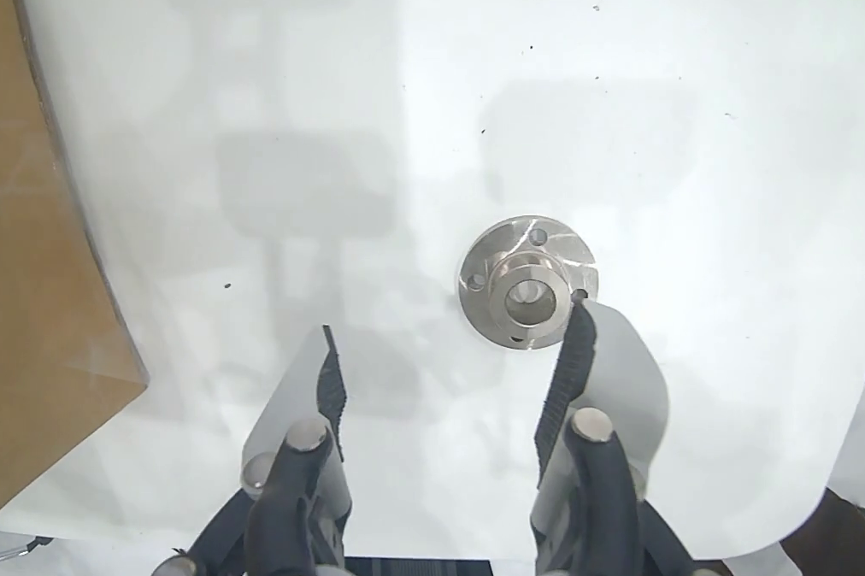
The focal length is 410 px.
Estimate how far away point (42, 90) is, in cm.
15.9
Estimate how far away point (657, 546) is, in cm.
7.4
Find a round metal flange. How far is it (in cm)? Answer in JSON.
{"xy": [522, 273], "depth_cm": 14.6}
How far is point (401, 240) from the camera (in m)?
0.169
